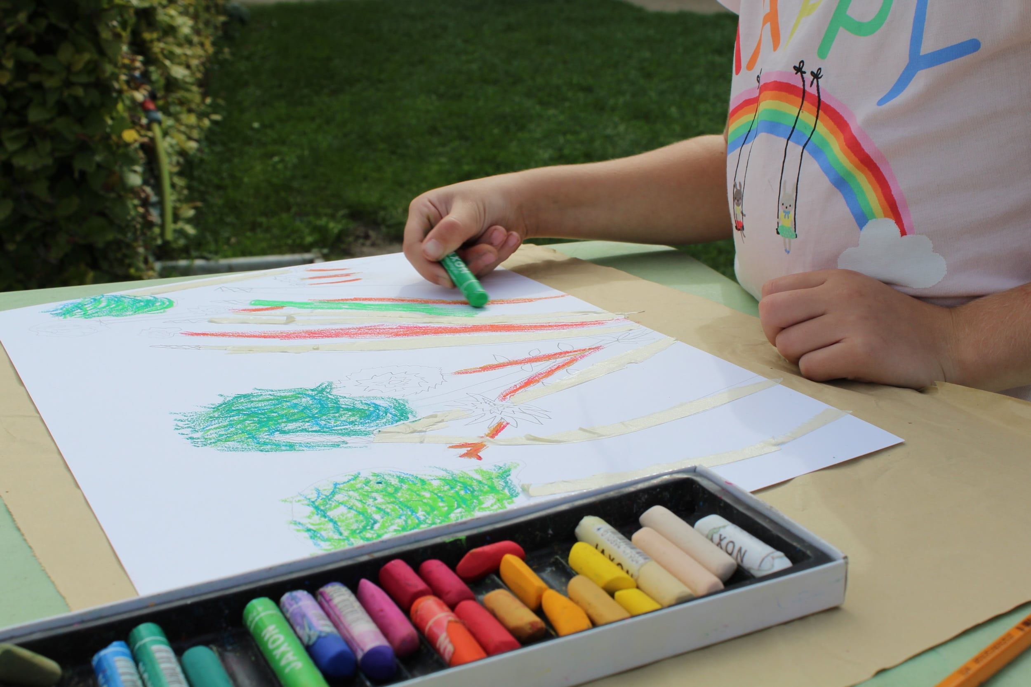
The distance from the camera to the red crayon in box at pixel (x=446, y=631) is 0.499 m.
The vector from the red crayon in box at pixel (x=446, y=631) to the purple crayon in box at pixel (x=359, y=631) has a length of 0.034 m.
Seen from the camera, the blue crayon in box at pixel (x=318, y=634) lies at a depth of 0.491 m.
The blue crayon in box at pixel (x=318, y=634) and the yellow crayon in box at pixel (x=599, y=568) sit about 0.126 m from each other.
